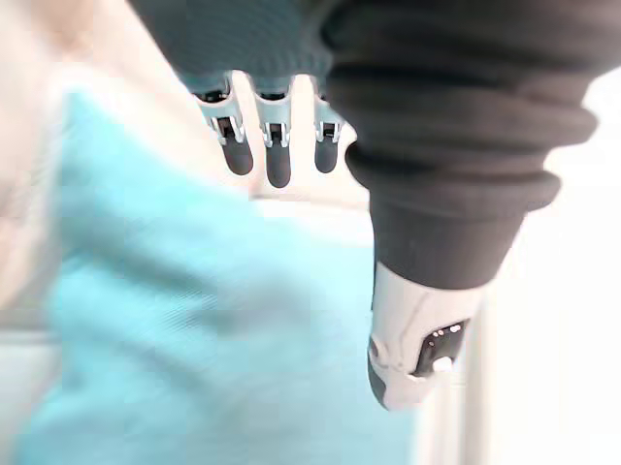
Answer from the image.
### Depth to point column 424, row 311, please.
6.8 cm

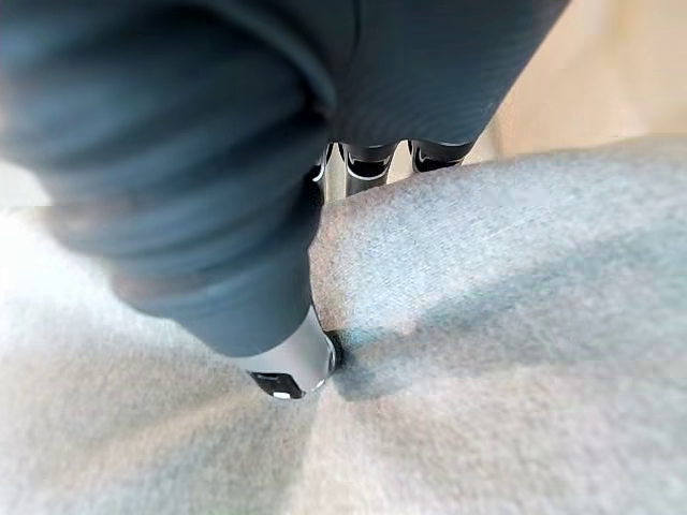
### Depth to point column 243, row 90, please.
4.5 cm

